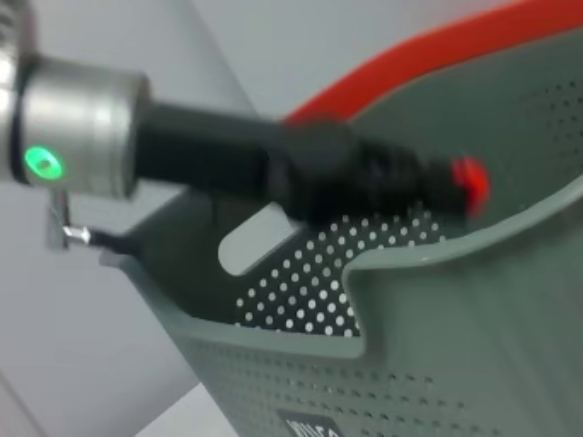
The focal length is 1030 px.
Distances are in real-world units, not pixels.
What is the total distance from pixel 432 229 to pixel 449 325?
339 mm

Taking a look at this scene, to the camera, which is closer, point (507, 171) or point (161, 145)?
point (161, 145)

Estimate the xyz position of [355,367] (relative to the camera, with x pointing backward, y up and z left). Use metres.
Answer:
(-0.368, -0.053, -0.023)

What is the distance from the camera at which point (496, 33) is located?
1.841 feet

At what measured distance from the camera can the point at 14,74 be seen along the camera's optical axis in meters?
0.417

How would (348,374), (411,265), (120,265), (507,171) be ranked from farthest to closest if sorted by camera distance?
(507,171)
(120,265)
(348,374)
(411,265)

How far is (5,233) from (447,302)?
606mm

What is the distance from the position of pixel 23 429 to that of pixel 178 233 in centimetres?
36.7

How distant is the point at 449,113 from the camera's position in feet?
2.006

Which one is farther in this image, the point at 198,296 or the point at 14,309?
the point at 14,309

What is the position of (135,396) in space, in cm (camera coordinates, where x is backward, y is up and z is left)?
(-89.3, -15.2, 13.3)

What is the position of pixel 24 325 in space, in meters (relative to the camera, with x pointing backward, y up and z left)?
(-0.854, -0.086, 0.216)

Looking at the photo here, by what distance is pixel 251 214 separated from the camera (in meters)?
0.597

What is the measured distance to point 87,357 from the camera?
875mm

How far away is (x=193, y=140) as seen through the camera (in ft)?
1.387

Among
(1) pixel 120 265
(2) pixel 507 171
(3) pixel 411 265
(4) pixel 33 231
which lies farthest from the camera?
(4) pixel 33 231

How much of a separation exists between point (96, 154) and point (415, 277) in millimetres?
171

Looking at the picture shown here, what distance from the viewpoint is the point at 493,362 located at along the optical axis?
0.307 metres

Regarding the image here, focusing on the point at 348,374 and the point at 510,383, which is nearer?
the point at 510,383

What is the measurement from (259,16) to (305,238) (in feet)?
0.771

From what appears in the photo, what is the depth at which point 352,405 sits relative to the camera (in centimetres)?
39.3

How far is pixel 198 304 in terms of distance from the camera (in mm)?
575

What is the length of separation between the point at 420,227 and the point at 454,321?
0.339 m
